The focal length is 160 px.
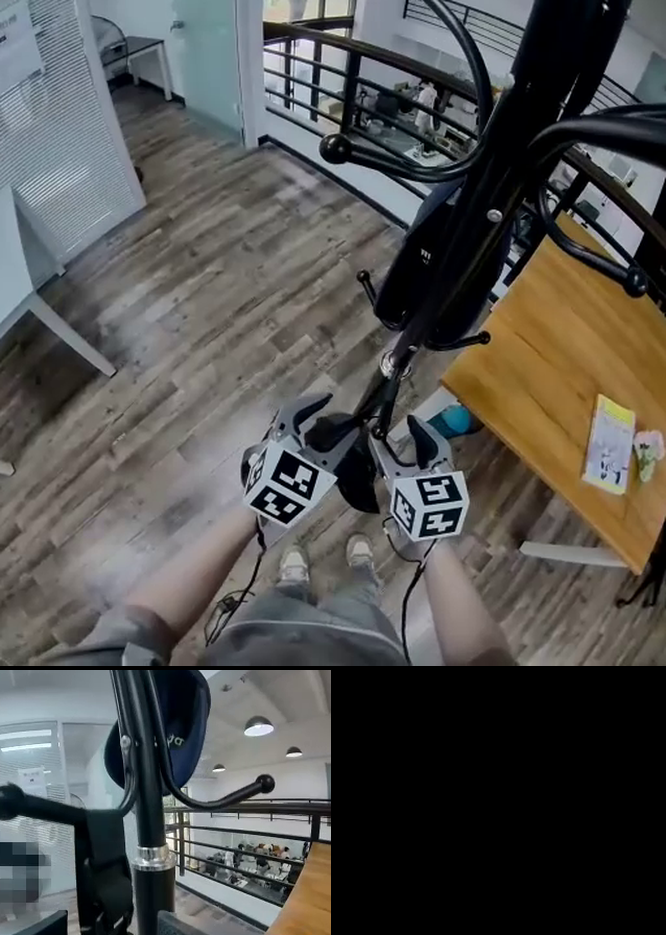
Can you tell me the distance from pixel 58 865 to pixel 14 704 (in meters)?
2.33

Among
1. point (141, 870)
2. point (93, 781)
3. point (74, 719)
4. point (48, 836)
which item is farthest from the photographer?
point (93, 781)

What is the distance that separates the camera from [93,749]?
2277mm

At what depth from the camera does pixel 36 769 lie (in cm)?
154.0

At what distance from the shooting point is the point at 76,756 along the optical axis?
6.969 ft

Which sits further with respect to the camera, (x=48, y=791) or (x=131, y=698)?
(x=48, y=791)

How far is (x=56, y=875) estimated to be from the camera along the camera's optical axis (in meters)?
1.56

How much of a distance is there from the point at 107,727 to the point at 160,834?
263.4 cm

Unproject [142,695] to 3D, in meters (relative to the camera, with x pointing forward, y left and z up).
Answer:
(0.173, 0.018, 0.123)

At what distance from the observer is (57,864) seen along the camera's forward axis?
5.209 ft

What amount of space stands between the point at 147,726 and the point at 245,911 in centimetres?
175.0

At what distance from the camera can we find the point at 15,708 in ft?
4.57

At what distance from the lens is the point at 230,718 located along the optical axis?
4423mm

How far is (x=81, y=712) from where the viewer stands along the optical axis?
6.502 feet

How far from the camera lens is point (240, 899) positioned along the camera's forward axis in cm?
144.1

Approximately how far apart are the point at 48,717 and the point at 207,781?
603.3cm

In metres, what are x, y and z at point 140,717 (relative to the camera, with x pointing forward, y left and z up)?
(0.172, 0.023, 0.094)

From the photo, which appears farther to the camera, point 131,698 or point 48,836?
point 48,836

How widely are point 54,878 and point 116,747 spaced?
7.048ft

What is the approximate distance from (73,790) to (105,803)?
54.4cm

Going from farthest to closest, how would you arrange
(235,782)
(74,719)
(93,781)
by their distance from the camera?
(235,782), (93,781), (74,719)

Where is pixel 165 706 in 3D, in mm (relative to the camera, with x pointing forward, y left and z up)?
(247, -7, 152)

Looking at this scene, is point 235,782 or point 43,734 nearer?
point 43,734
